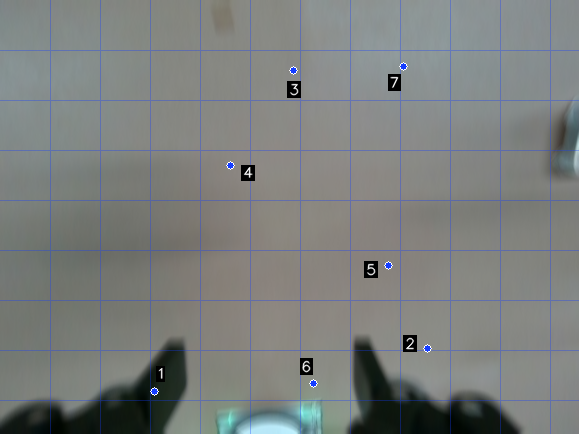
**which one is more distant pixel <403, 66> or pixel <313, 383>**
pixel <313, 383>

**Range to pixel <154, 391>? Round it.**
~0.12 m

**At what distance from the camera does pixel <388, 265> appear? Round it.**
~0.56 m

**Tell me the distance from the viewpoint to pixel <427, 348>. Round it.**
~0.62 m

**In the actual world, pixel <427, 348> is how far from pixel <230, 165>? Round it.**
~0.47 m

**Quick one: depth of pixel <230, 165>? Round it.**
~0.48 m

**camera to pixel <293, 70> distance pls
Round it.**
~0.45 m

